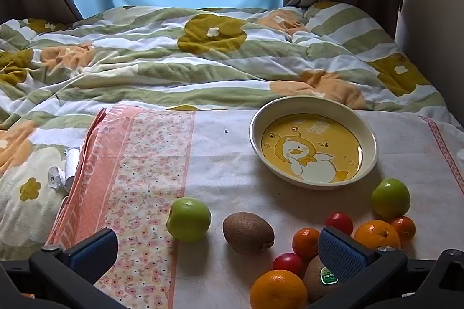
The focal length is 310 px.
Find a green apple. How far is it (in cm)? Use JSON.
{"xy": [188, 221], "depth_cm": 35.5}
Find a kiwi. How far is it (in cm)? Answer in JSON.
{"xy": [246, 231], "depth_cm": 34.1}
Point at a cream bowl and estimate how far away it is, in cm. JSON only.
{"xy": [284, 107], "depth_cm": 51.8}
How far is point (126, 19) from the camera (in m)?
1.262
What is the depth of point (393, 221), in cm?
34.9
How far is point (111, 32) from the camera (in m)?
1.250
